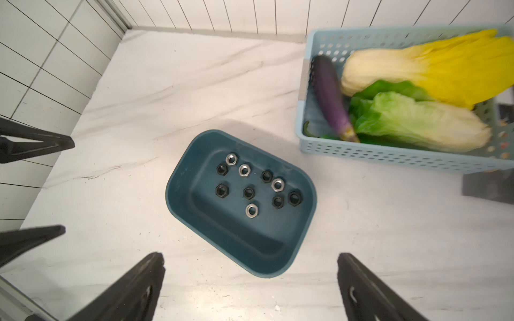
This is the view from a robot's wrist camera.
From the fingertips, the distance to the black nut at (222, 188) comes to 11.0 inches.
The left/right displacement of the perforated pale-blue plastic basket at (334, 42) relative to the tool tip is 6.1 inches right.
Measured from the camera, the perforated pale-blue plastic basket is 13.4 inches away.
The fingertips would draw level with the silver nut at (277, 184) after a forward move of 9.2 inches.
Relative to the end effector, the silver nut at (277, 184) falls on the right.
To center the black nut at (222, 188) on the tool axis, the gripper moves 2.4 inches left and 4.9 inches down.
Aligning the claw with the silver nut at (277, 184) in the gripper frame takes 2.0 inches right and 4.2 inches down.
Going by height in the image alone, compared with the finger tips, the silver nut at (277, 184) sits higher.
